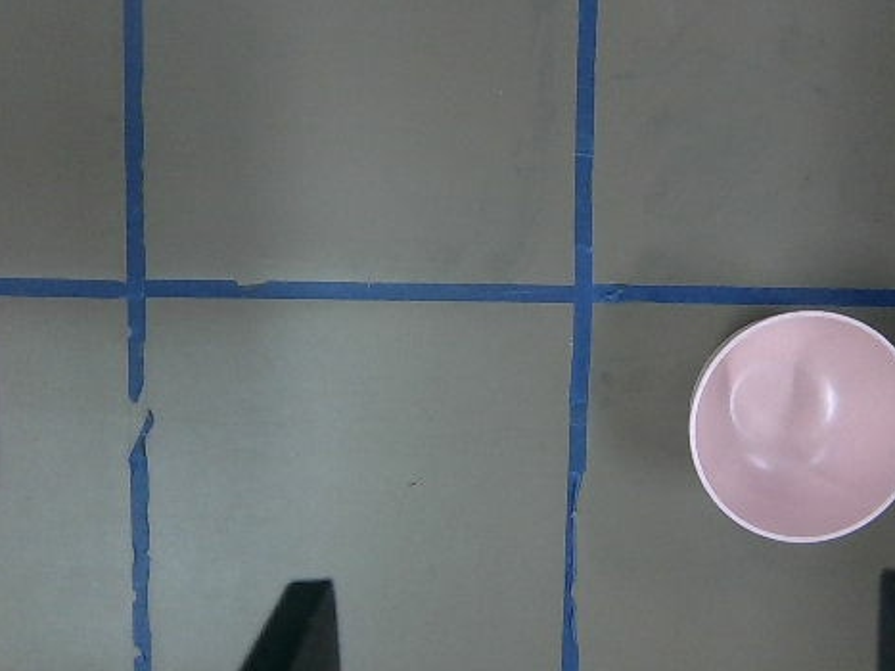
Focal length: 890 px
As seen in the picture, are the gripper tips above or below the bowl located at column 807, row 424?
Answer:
Below
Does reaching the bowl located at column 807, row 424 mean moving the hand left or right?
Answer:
Right
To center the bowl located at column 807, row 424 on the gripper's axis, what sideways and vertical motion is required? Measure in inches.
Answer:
Right 5.4 in, down 2.4 in
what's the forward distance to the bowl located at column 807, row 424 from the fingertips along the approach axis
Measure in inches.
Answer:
13.2 in
